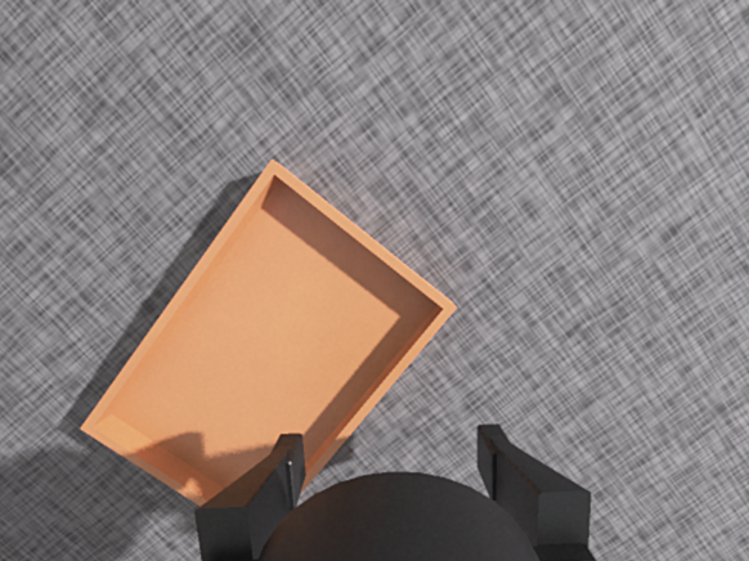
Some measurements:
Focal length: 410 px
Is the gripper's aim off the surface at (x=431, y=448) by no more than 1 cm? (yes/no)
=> No.
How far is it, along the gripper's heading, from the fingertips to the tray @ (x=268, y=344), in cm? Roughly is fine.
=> 4
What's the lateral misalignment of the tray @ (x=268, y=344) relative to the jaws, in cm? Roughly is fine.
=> 5 to the left
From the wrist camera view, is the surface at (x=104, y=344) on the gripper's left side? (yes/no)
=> Yes.
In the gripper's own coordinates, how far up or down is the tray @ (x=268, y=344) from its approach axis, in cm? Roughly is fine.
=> 3 up
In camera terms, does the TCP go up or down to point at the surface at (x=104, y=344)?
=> up
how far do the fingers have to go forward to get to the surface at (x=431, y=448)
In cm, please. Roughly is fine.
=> 4
